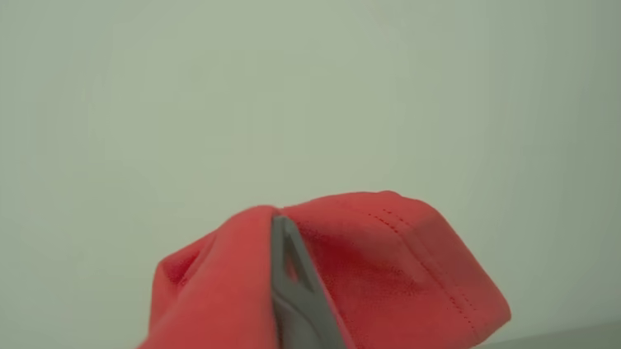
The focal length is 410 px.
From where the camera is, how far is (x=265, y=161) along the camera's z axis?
0.633m

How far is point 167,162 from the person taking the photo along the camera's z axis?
0.614 m

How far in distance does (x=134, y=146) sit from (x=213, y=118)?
12.6 centimetres

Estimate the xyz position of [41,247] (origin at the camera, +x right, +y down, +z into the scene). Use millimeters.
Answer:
(-420, 111, 594)

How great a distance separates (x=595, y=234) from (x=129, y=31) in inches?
32.46

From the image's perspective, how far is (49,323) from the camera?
23.68 inches

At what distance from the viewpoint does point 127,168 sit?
0.606 metres

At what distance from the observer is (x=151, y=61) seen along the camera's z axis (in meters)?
0.600

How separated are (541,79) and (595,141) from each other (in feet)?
0.477

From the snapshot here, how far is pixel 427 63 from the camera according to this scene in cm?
65.3

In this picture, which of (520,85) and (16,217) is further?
(520,85)

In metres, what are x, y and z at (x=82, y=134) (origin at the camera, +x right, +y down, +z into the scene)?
(-0.341, -0.060, 0.593)

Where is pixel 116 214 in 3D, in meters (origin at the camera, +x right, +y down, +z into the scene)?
(-0.301, 0.060, 0.608)

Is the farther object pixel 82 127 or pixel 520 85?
pixel 520 85

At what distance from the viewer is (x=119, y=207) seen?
1.993 ft

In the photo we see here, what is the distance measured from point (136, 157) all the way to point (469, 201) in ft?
1.750

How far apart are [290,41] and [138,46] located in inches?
8.73

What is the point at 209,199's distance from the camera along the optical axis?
625 millimetres

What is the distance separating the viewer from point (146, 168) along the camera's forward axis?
0.610 meters

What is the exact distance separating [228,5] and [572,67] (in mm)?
549
